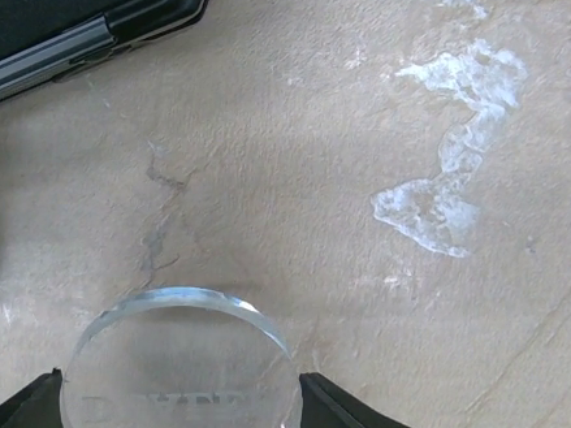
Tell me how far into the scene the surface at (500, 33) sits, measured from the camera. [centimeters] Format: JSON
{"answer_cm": 16.2}
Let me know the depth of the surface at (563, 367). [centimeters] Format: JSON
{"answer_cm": 19.2}
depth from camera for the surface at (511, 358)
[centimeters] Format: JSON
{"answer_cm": 19.0}
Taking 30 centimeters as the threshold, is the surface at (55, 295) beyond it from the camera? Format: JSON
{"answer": false}
